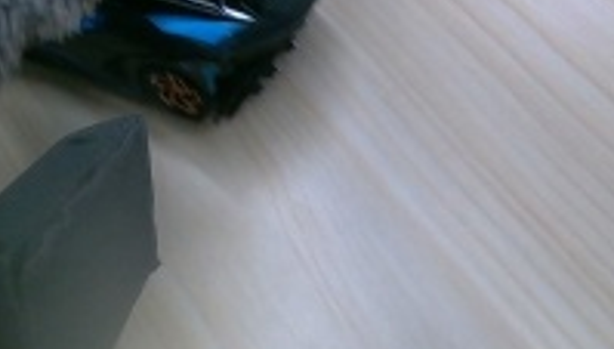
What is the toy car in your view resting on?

The toy car is on a pale surface with a wood-grain look.

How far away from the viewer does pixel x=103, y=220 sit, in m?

approx. 0.076 m

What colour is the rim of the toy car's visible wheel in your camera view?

Copper or orange-brown

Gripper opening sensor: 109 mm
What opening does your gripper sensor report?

My gripper sensor reports an opening of 109 mm.

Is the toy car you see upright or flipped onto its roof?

Upright, on its wheels

